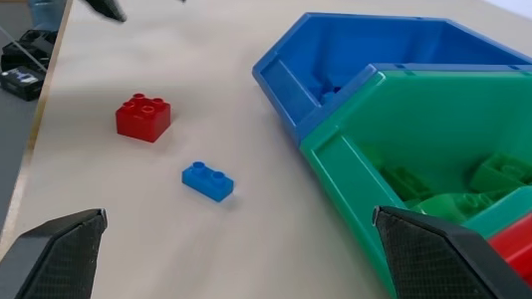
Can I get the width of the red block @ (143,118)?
Approximately 4.2 centimeters.
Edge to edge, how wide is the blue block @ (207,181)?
Approximately 1.8 centimeters.
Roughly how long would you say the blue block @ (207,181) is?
Approximately 3.4 centimeters.
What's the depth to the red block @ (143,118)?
Approximately 28.7 centimeters.
